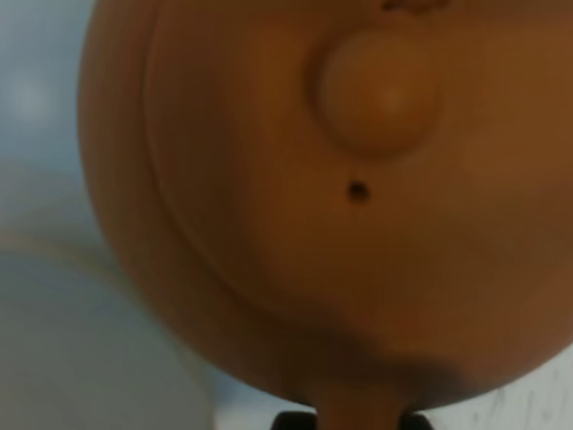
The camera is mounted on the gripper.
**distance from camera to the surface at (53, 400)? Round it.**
20 centimetres

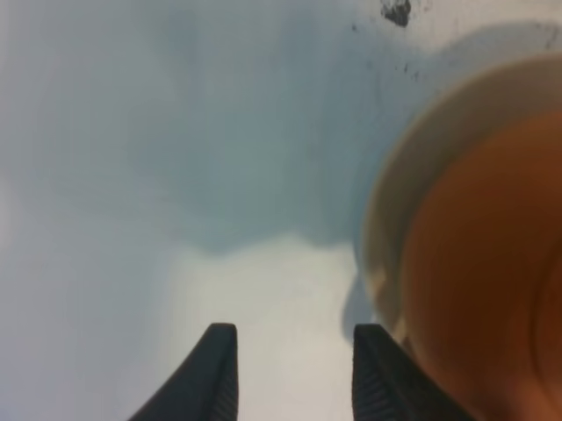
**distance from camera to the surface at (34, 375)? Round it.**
17 centimetres

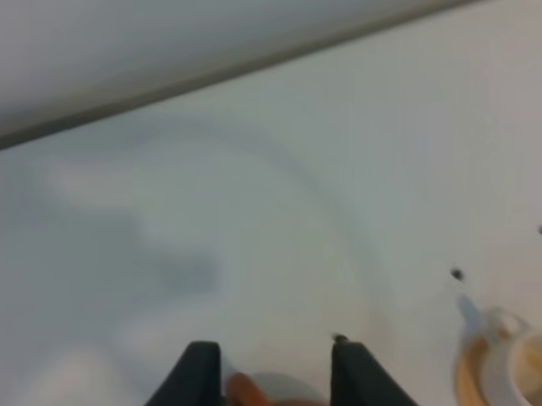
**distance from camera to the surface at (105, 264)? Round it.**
36 centimetres

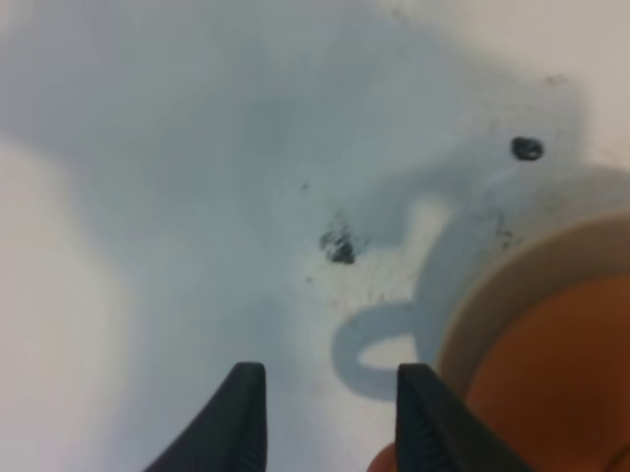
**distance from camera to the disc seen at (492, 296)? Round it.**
17 centimetres

